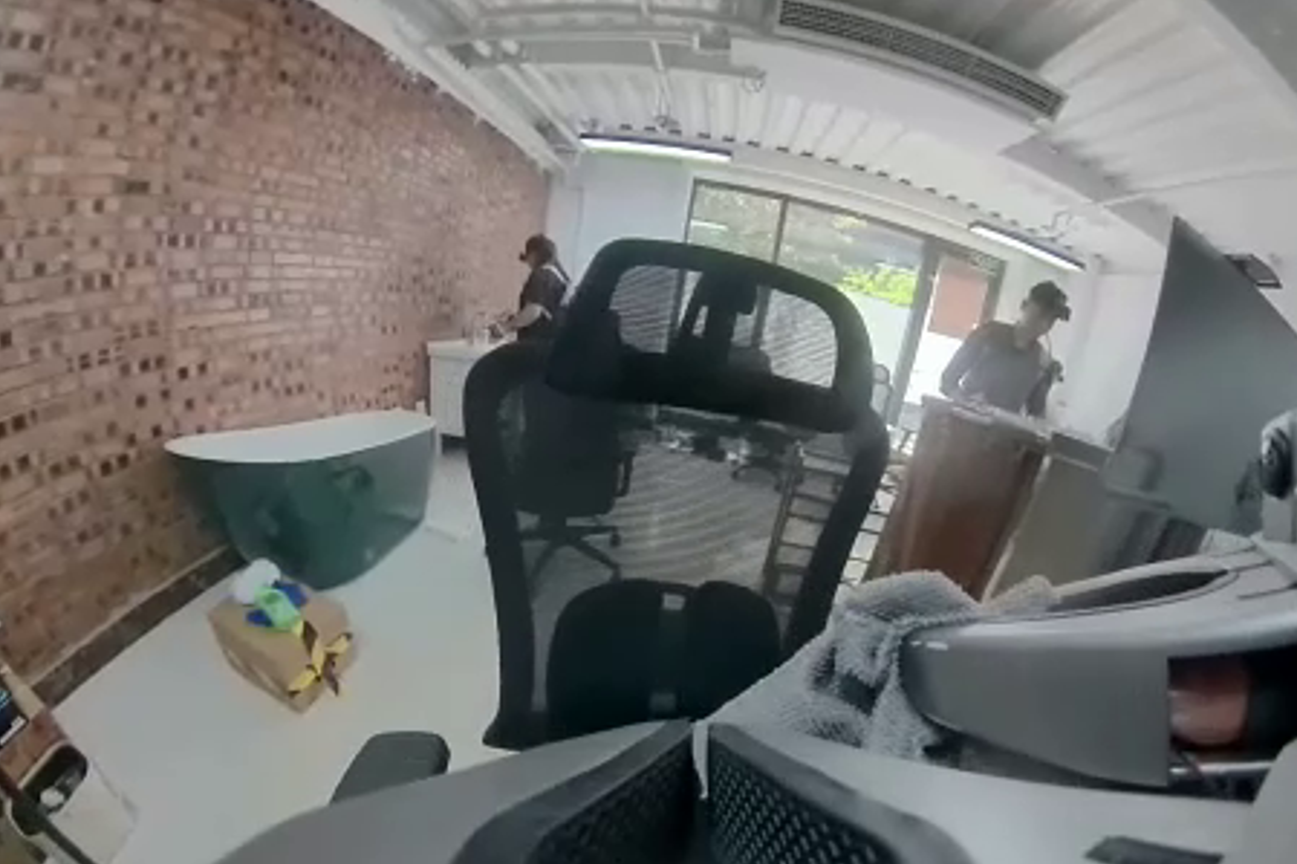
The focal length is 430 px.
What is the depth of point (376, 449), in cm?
142.1
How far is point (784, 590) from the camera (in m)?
0.562
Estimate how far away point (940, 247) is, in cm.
360.9
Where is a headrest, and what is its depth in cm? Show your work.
Position in the image: (662, 322)
Edge pixels: (704, 408), (727, 251)
Size in the image = √((727 − 704)² + (408 − 251)²) = 159 px
Real size ≈ 16.0 cm
Depth = focal length × real size ÷ size in the image = 430 × 16.0 ÷ 159 = 43.3 cm
